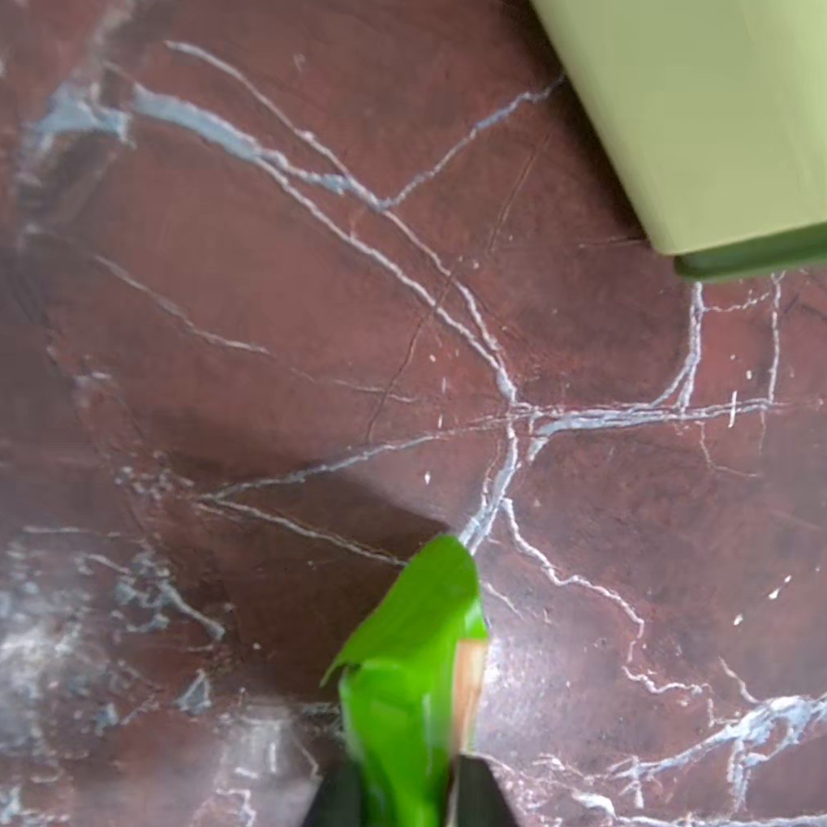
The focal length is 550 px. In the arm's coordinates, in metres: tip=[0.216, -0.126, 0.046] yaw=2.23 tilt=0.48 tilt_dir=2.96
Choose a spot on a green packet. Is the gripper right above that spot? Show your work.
Green packet: pixel (407, 705)
Spot straight below the gripper: (404, 781)
Error right in the image ≈ -0.002 m
Error up in the image ≈ 0.020 m
Image right, in the arm's axes = (cos(yaw), sin(yaw)) = (cos(2.23), sin(2.23)) = (-0.612, 0.790)
Image up, in the arm's axes = (-sin(yaw), cos(yaw)) = (-0.790, -0.612)
Move = error right × image right + error up × image up = -0.002 × (-0.612, 0.790) + 0.020 × (-0.790, -0.612) = (-0.015, -0.014) m
Target = tip + move = (0.216, -0.126) + (-0.015, -0.014) = (0.201, -0.140) m
Length of the move = √((-0.015)² + (-0.014)²) = 0.021 m
Lined up (within 0.02 m)? 0.021 ≥ 0.02, so no
